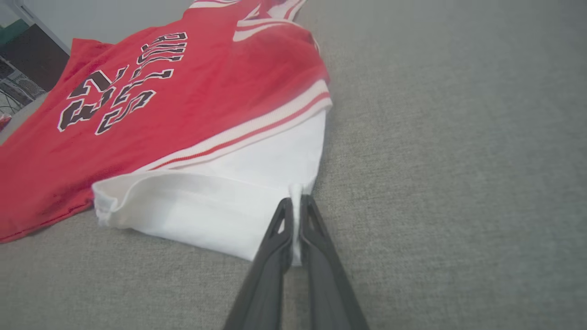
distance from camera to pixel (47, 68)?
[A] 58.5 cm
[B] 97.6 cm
[B]
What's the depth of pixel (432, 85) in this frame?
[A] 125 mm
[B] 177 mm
[A]
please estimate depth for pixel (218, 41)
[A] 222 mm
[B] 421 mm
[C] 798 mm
[A]
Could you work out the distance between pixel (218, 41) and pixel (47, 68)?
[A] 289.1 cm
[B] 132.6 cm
[B]
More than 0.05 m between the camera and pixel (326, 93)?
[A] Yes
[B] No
[A]
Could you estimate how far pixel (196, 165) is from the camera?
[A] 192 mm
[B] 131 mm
[B]
